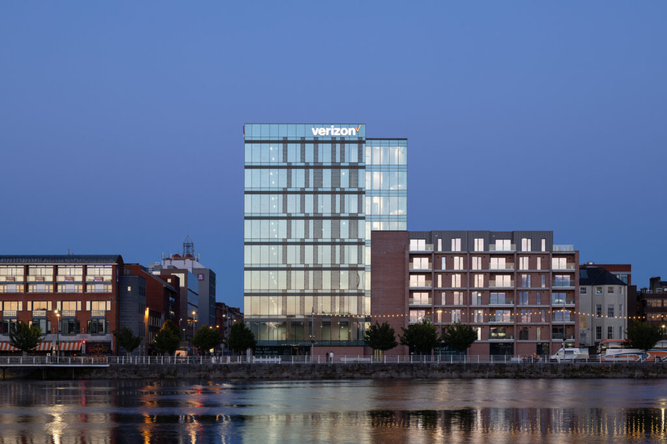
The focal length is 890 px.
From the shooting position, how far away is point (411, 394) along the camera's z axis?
7425 centimetres

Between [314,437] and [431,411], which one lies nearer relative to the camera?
[314,437]

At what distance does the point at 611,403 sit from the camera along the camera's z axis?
2472 inches

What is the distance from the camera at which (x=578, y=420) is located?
49.7 m

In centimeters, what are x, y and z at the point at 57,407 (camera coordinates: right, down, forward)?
(-1861, 1255, 5984)

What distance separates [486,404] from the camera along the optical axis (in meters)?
61.1

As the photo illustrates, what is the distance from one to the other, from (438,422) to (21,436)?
21.3 m

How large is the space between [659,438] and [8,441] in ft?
98.4

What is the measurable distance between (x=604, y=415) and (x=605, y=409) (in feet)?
13.0

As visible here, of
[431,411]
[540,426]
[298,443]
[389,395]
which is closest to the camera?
[298,443]

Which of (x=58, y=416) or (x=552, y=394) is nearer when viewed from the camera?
(x=58, y=416)

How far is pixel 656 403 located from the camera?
62.3 m

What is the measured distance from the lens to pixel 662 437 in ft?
137

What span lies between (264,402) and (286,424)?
696 inches

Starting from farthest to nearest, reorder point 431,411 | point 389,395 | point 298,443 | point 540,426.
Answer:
point 389,395
point 431,411
point 540,426
point 298,443

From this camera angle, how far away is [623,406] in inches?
2344

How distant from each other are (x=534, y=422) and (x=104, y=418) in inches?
961

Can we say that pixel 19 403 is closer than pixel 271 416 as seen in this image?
No

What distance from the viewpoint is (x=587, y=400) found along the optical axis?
66.3 m

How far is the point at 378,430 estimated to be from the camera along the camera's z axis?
146 ft

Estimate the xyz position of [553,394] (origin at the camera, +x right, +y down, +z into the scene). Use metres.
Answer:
(18.39, 14.41, 74.19)

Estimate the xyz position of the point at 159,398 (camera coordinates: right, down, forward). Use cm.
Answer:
(-1363, 1383, 6962)

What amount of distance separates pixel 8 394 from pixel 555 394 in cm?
4688
